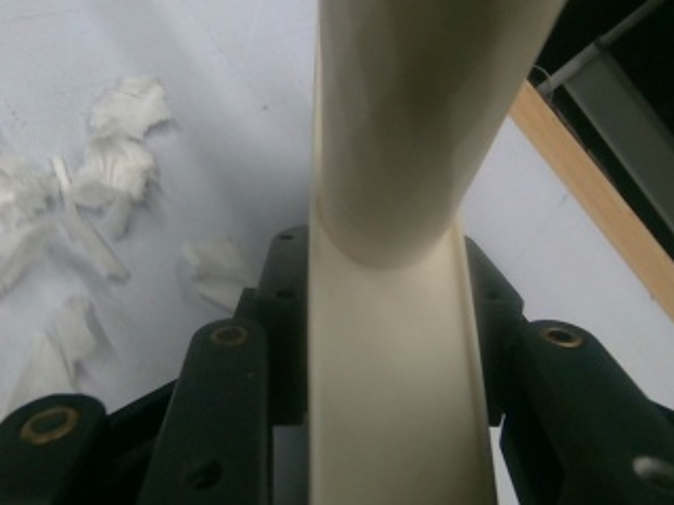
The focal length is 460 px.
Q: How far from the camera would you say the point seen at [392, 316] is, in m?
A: around 0.079 m
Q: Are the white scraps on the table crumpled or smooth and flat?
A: The white scraps look crumpled.
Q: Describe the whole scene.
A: A black gripper is around a cream-coloured object with a thick, rounded upright part, above a white table. Crumpled white scraps that look like tissue or paper lie on the left side of the table. A light wooden edge and a dark area are visible at the upper right.
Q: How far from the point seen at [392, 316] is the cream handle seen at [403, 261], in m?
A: around 0.012 m
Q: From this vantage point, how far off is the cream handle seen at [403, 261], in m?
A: around 0.086 m
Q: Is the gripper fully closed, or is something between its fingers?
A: It is not fully closed, as a cream-coloured object is between its fingers.
